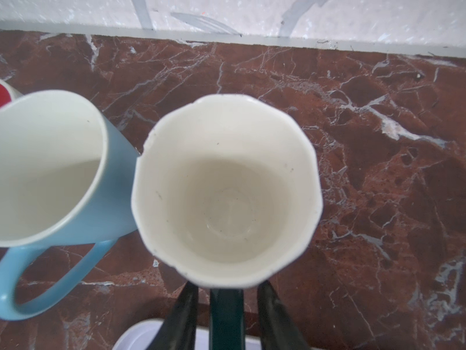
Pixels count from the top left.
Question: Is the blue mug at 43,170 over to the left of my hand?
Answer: yes

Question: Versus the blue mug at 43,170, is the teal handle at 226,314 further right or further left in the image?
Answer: right

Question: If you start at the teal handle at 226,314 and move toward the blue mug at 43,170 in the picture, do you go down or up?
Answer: up

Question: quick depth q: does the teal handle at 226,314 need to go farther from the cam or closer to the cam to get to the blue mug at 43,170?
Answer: farther

